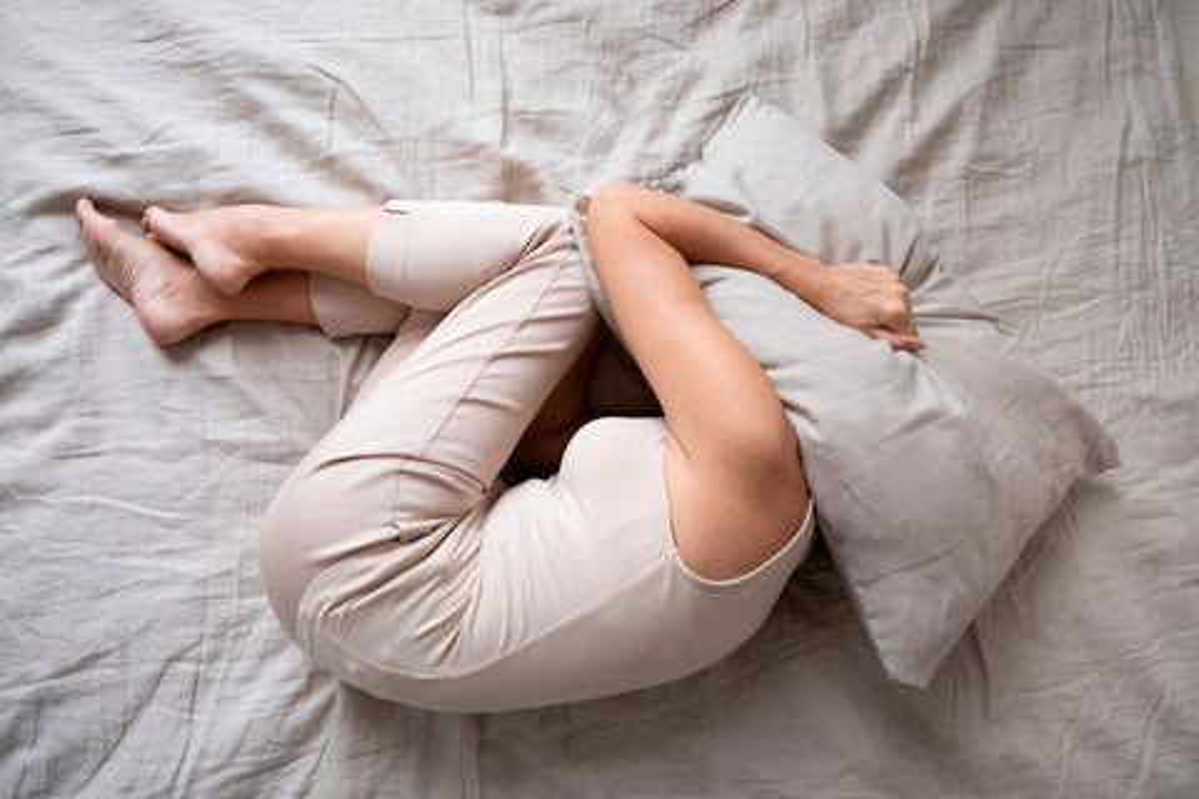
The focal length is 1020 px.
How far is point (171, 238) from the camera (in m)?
1.36
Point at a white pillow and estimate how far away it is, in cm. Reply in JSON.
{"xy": [888, 410], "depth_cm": 107.9}
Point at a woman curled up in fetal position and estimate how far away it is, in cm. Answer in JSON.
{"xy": [503, 395], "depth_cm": 120.3}
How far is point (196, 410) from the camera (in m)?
1.32
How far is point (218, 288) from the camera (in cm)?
132.7
